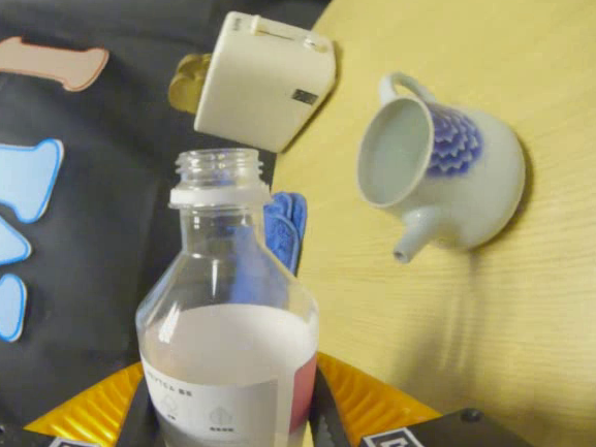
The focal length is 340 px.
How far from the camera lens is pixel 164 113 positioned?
48.1 centimetres

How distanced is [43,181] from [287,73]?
390mm

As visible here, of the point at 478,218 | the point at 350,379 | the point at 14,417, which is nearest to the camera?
the point at 350,379

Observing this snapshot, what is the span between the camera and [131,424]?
0.236 feet

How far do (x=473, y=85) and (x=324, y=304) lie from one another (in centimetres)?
23.8

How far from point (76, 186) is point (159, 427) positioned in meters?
0.446

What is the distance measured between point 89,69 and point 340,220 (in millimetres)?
523

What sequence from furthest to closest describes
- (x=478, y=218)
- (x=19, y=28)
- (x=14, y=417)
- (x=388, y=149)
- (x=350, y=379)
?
1. (x=19, y=28)
2. (x=14, y=417)
3. (x=388, y=149)
4. (x=478, y=218)
5. (x=350, y=379)

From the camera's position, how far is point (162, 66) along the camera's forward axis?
499 millimetres

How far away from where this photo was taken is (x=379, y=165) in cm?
16.4

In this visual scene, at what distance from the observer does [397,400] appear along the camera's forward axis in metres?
0.092

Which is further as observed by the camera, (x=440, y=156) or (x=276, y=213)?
(x=276, y=213)

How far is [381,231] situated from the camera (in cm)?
25.0

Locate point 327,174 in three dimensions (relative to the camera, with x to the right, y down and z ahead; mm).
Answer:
(35, -61, 366)

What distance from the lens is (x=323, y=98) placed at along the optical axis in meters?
0.384

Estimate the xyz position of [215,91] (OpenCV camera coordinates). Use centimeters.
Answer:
(-9.7, -19.1, 37.7)

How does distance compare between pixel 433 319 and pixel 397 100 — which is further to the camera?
pixel 433 319

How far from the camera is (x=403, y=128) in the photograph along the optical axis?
158mm

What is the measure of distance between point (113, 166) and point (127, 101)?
0.454 ft

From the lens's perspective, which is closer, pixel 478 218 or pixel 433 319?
pixel 478 218

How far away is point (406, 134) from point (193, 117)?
1.426ft

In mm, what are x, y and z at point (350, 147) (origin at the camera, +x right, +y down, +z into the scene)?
(56, -87, 329)

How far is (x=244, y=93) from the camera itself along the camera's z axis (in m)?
0.378
